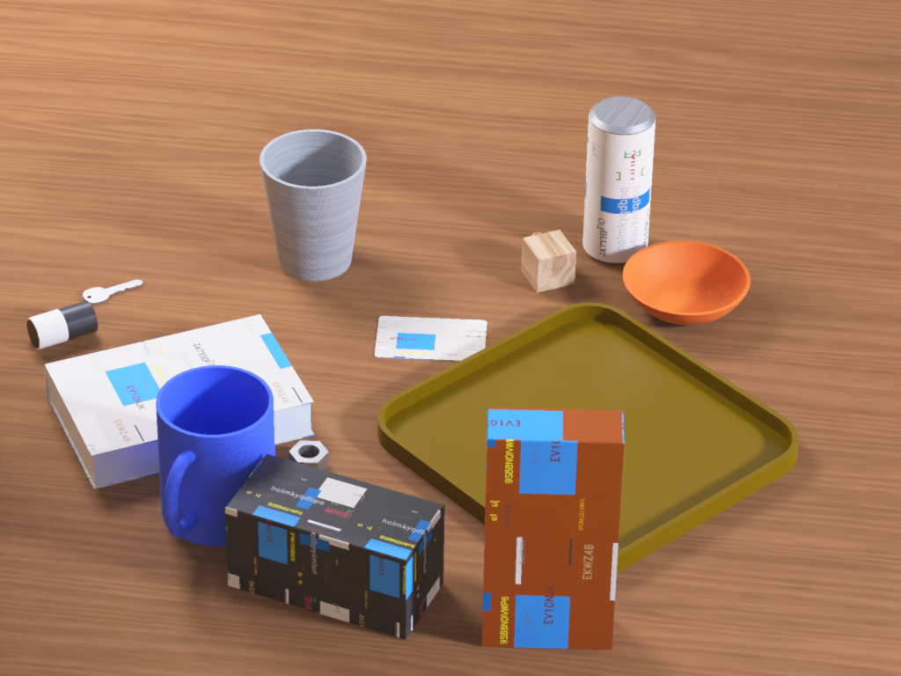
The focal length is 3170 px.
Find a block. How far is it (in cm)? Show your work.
Position in the image: (548, 260)
Endpoints: (542, 233), (554, 288)
Size in pixels = √((554 − 542)² + (288 − 233)²) = 56 px
Real size ≈ 4.6 cm
Distance = focal length × real size ÷ size in pixels = 3170 × 4.6 ÷ 56 = 260.4 cm
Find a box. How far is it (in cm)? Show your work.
Position in the image: (552, 527)
Endpoints: (485, 526), (619, 530)
Size in pixels = √((619 − 485)² + (530 − 526)²) = 134 px
Real size ≈ 9.1 cm
Distance = focal length × real size ÷ size in pixels = 3170 × 9.1 ÷ 134 = 215.3 cm
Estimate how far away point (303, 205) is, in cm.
250.8
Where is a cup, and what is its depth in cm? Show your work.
Position in the image: (313, 200)
Endpoints: (312, 129), (312, 280)
Size in pixels = 280 − 129 = 151 px
Real size ≈ 12.2 cm
Distance = focal length × real size ÷ size in pixels = 3170 × 12.2 ÷ 151 = 256.1 cm
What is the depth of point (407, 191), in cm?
266.9
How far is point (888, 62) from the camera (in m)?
2.842
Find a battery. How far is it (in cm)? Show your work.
Position in the image: (62, 325)
Endpoints: (29, 335), (95, 314)
Size in pixels = √((95 − 29)² + (335 − 314)²) = 69 px
Real size ≈ 5.4 cm
Distance = focal length × real size ÷ size in pixels = 3170 × 5.4 ÷ 69 = 248.1 cm
